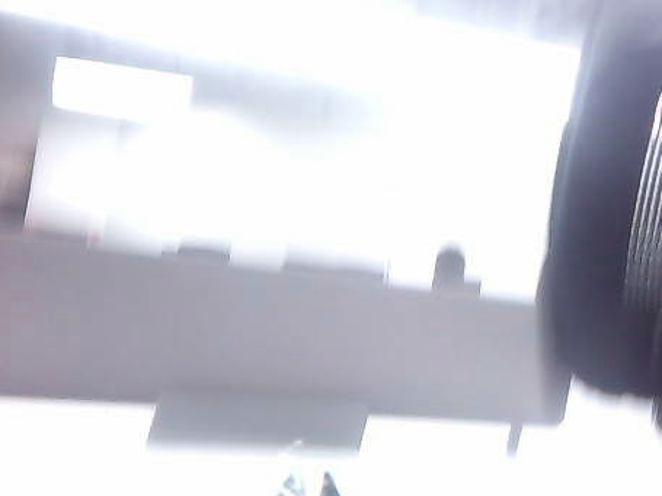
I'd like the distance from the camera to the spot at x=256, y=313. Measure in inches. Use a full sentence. In camera coordinates, the spot at x=256, y=313 has a depth of 48 in.
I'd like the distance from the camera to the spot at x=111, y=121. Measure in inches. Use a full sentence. In camera coordinates, the spot at x=111, y=121 has a depth of 171 in.
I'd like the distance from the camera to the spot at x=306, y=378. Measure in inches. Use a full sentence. In camera coordinates, the spot at x=306, y=378 has a depth of 49 in.
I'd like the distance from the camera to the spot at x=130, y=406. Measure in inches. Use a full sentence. In camera coordinates, the spot at x=130, y=406 has a depth of 47 in.
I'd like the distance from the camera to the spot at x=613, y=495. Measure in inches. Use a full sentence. In camera coordinates, the spot at x=613, y=495 has a depth of 51 in.
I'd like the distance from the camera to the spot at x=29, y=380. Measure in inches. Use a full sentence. In camera coordinates, the spot at x=29, y=380 has a depth of 47 in.
